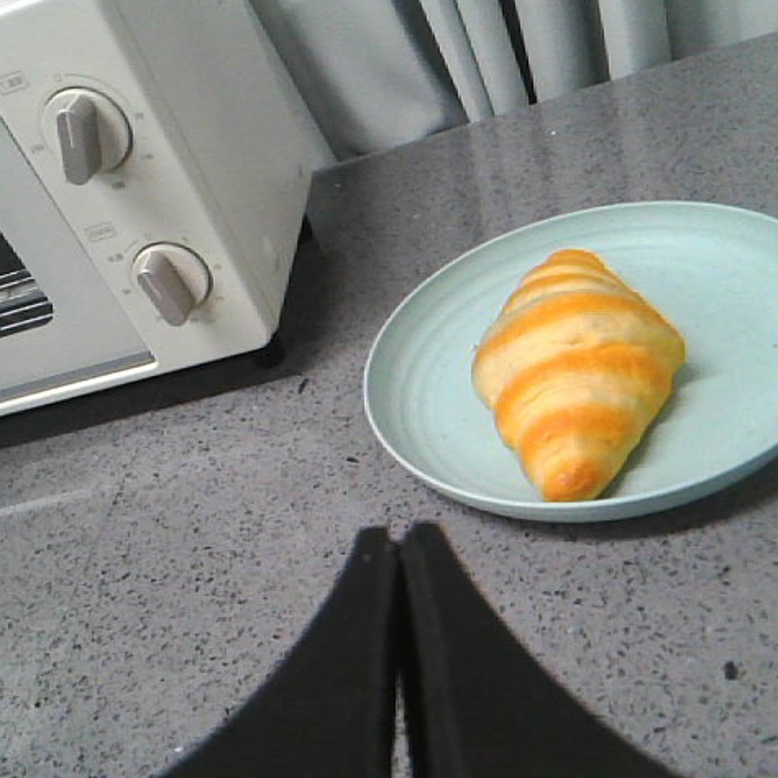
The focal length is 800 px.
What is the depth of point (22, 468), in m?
0.446
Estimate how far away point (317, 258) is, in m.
0.540
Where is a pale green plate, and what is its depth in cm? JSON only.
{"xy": [759, 297], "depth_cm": 35.2}
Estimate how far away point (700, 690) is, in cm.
23.4
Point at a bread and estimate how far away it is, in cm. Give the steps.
Position in the image: (576, 360)
Edges: (516, 451), (631, 289)
Span in the image = √((631 - 516)² + (451 - 289)²) = 199 px
Real span ≈ 8.1 cm
Depth = focal length · real span / span in the image = 800 · 8.1 / 199 = 32.6 cm
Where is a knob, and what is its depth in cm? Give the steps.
Position in the image: (173, 276)
Edges: (142, 249), (198, 305)
Span in the image = √((198 - 142)² + (305 - 249)²) = 79 px
Real span ≈ 3.6 cm
Depth = focal length · real span / span in the image = 800 · 3.6 / 79 = 36.5 cm
